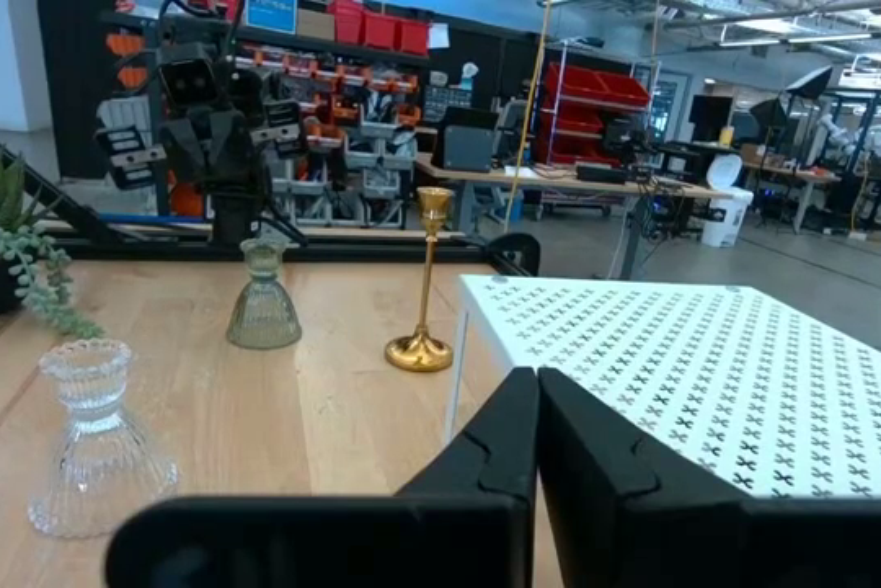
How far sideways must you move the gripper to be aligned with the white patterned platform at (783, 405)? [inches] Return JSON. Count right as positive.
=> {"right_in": 5}
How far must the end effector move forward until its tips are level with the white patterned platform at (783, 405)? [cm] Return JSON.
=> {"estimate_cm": 10}
